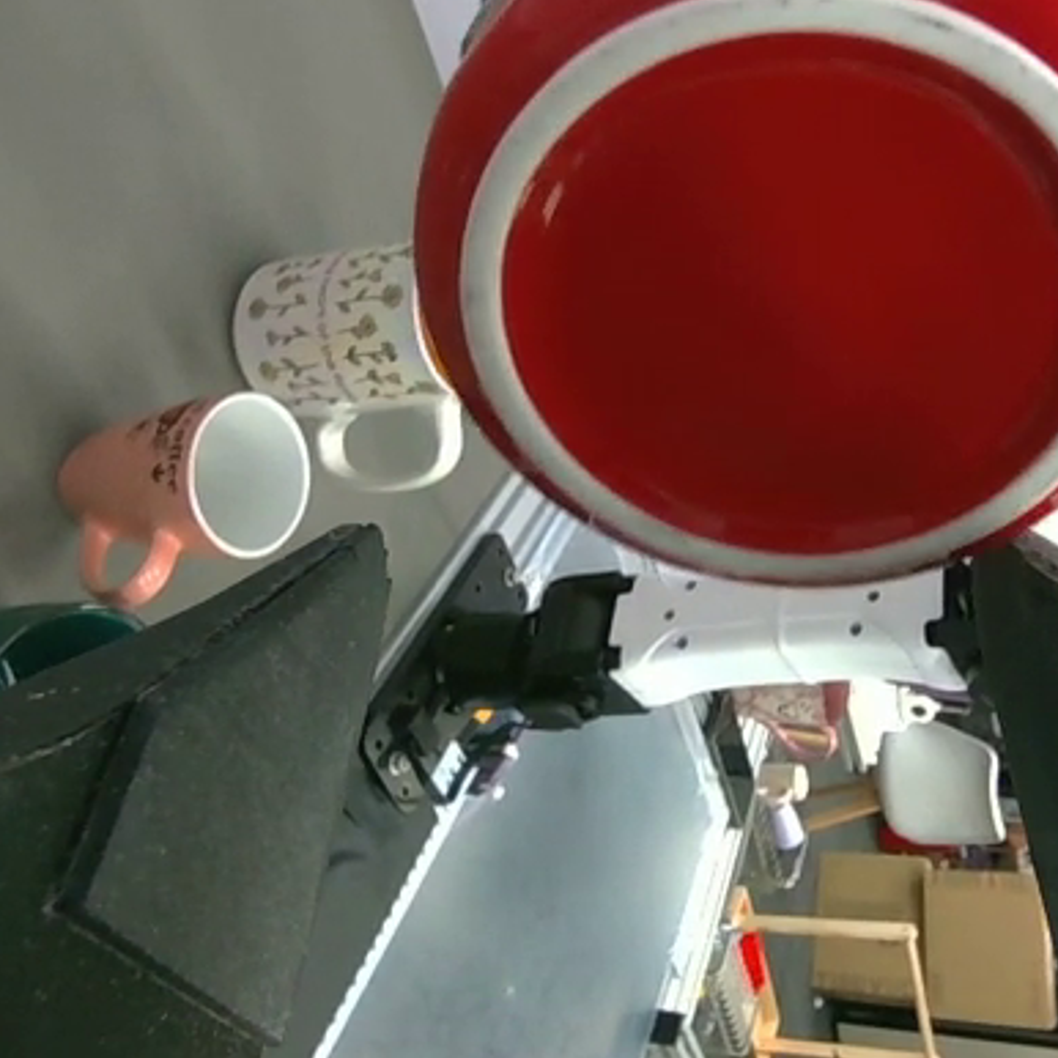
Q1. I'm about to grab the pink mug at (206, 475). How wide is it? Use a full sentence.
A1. The pink mug at (206, 475) is roughly 0.061 m across.

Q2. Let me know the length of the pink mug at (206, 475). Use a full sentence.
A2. In the real world, the longest dimension of the pink mug at (206, 475) is about 0.095 m.

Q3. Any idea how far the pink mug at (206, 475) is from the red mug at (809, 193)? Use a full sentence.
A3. Taking depth into account, the pink mug at (206, 475) and the red mug at (809, 193) are 0.391 m apart.

